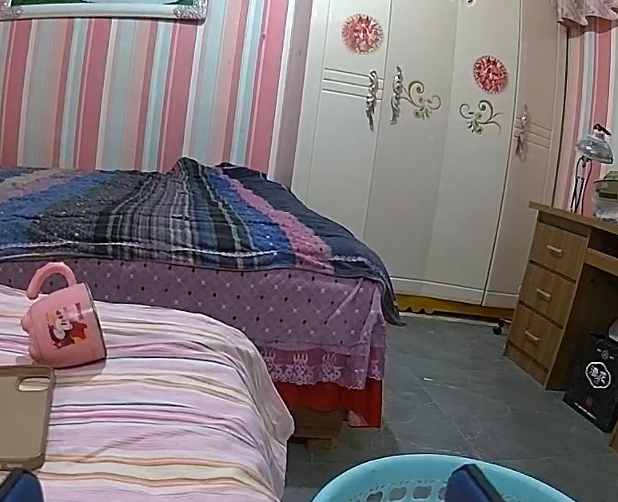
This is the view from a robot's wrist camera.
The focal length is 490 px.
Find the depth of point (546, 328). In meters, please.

1.98 m.

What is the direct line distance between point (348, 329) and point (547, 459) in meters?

0.86 m.

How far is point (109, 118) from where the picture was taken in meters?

2.77 m.

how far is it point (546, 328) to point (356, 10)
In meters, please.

1.77 m.

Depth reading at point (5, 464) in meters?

0.27 m.

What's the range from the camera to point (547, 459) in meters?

1.33 m.

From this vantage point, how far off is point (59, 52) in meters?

2.61 m.

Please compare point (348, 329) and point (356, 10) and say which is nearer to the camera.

Point (348, 329).

